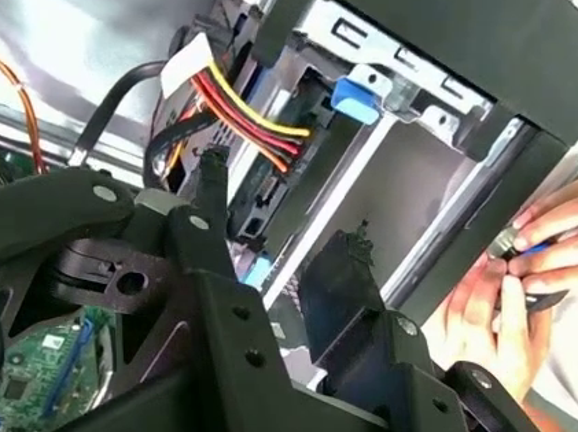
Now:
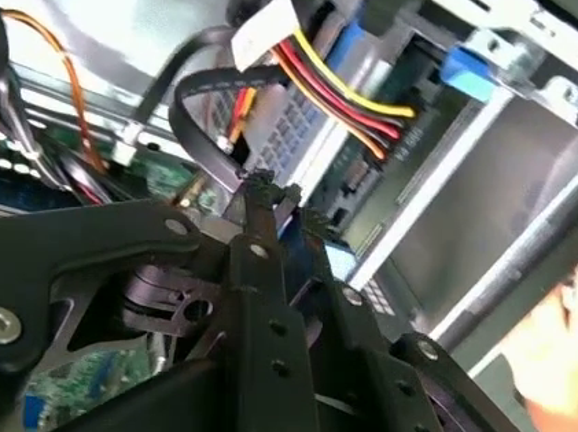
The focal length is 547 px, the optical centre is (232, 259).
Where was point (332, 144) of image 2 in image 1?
[245, 163]
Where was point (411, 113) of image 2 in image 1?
[307, 133]
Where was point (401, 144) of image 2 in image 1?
[301, 160]
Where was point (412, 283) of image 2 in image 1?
hidden
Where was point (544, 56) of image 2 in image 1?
[419, 88]
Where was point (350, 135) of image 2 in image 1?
[259, 153]
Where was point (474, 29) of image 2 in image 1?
[355, 65]
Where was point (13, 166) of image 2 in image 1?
out of view
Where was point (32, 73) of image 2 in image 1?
out of view
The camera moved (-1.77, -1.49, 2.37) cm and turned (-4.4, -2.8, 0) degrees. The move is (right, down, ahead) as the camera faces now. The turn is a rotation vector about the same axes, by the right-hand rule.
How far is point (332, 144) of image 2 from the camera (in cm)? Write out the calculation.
In image 1: (245, 163)
Lens distortion: small
With the camera's turn undone = (245, 163) rotated by (4.4, 2.8, 0) degrees = (272, 119)
Disparity in x = 272 - 332 = -60 px
Pixels from centre = 272 - 232 = 40 px
Depth = (focal length × move right - pixels from centre × move ahead) / disparity = (547 × (-1.77) - 40 × 2.37) / (-60) = (-968.19 - 94.8) / (-60) = -1062.99 / (-60) = 17.7 cm
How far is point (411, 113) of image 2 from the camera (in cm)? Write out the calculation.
In image 1: (307, 133)
Lens distortion: small
With the camera's turn undone = (307, 133) rotated by (4.4, 2.8, 0) degrees = (336, 87)
Disparity in x = 336 - 411 = -75 px
Pixels from centre = 336 - 232 = 104 px
Depth = (focal length × move right - pixels from centre × move ahead) / disparity = (547 × (-1.77) - 104 × 2.37) / (-75) = (-968.19 - 246.48) / (-75) = -1214.67 / (-75) = 16.2 cm
